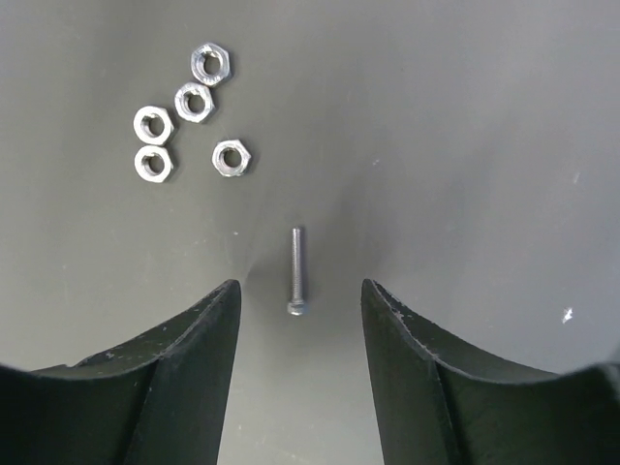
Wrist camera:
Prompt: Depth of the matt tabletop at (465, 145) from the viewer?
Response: Approximately 14 centimeters

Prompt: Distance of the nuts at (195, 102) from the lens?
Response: Approximately 14 centimeters

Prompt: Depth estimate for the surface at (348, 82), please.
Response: Approximately 14 centimeters

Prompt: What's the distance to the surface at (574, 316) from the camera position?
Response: Approximately 16 centimeters

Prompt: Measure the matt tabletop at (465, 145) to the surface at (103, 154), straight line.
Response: Approximately 14 centimeters

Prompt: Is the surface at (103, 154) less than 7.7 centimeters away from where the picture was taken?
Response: No

